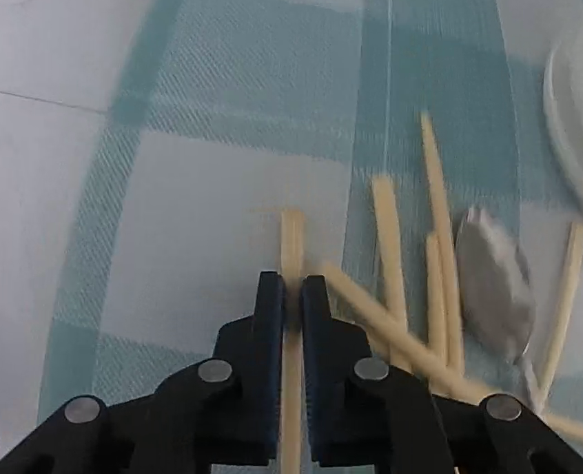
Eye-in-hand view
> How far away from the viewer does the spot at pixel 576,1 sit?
Maybe 18.4cm.
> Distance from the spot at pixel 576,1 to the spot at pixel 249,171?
My estimate is 22.4cm.
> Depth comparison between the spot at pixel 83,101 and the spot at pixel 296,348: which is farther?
The spot at pixel 83,101, it's more distant.
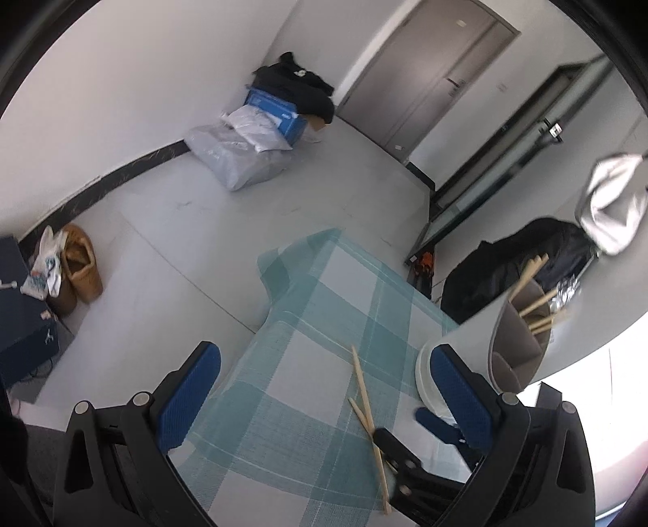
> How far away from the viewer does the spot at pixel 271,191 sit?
Maybe 97.9cm.
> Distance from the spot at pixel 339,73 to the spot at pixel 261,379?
My estimate is 226.7cm.
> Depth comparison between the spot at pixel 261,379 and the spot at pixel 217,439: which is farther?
The spot at pixel 261,379, it's more distant.
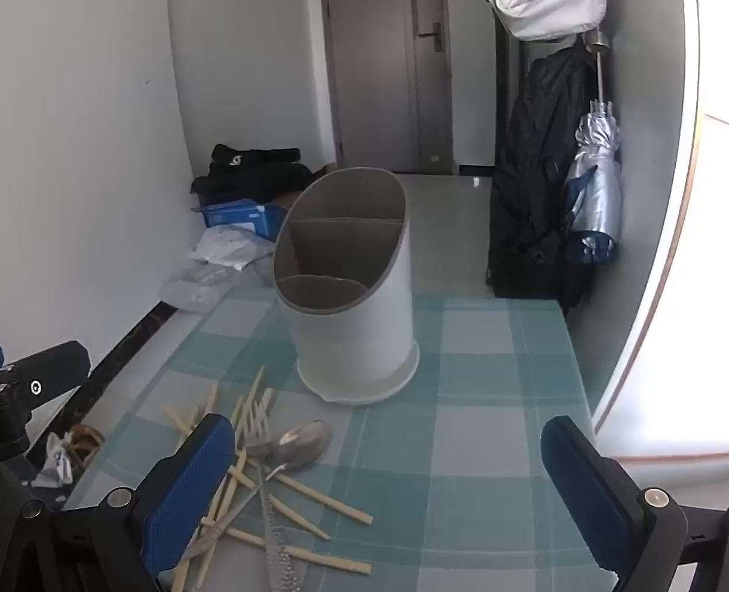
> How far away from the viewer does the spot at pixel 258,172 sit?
Maybe 127.0cm.
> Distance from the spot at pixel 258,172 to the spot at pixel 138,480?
My estimate is 120.9cm.
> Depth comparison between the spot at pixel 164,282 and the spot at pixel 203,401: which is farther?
The spot at pixel 164,282, it's more distant.
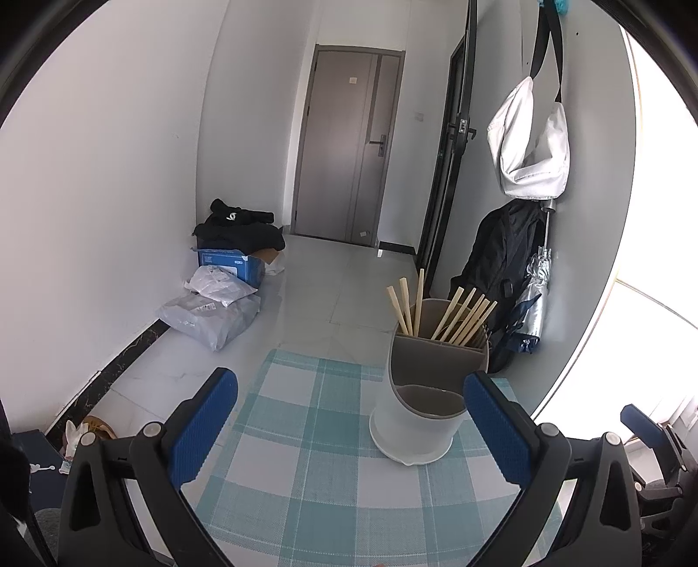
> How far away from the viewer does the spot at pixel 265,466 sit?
Maybe 25.0cm.
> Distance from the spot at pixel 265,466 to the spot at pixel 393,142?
My estimate is 245.0cm.
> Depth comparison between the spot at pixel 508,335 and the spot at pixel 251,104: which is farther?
The spot at pixel 251,104, it's more distant.
